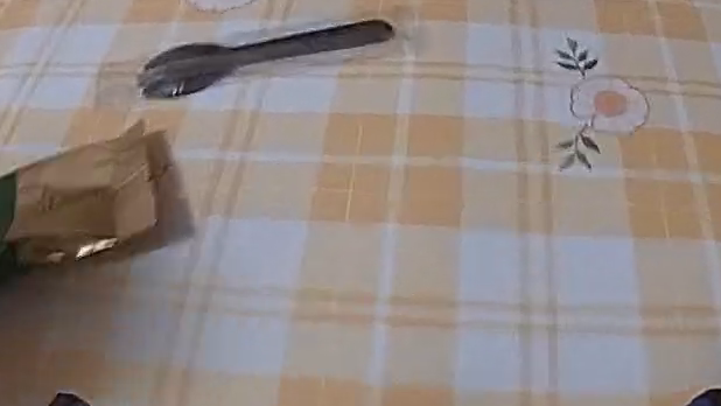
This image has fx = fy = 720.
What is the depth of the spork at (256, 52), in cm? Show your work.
Actual span ≈ 10.4 cm
Opposite edges: (138, 82), (384, 20)
Span in the image = √((384 - 138)² + (82 - 20)²) = 254 px
Distance from the camera = focal length × actual span / span in the image = 720 × 10.4 / 254 = 29.5 cm
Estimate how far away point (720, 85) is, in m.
0.268
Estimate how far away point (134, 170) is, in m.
0.239
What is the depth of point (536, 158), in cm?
24.7
